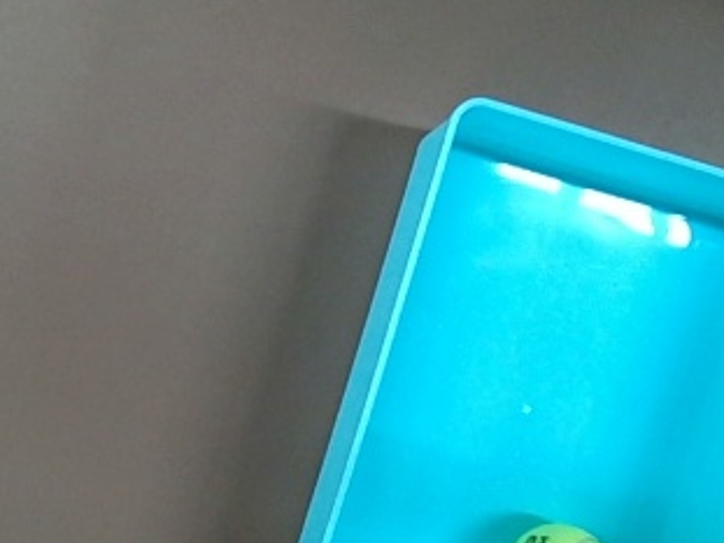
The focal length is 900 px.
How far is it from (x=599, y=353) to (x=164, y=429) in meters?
0.271

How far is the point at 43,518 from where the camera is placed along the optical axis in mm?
536

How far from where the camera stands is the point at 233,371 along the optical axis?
1.802ft

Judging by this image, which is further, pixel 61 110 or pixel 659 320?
pixel 659 320

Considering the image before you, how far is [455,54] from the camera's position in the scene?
557mm

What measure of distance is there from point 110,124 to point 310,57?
0.127m

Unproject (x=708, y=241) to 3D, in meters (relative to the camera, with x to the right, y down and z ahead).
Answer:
(0.208, -0.019, 0.586)

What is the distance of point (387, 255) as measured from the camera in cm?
55.4

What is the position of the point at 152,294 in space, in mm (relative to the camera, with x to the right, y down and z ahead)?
(-127, 14, 537)

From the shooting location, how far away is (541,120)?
0.428m

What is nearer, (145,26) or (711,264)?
(145,26)

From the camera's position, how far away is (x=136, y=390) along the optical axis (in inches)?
21.25

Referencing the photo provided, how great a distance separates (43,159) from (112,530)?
23.2 centimetres

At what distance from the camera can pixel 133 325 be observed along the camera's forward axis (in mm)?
536

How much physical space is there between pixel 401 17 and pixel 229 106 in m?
0.116

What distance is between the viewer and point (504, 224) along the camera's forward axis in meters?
0.564

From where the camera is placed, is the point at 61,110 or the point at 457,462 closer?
the point at 61,110

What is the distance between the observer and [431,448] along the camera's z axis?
1.864 ft

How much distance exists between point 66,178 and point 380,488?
26.9 cm

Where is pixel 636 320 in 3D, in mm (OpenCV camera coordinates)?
(165, 30, 584)

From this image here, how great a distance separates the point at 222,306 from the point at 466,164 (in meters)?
0.170
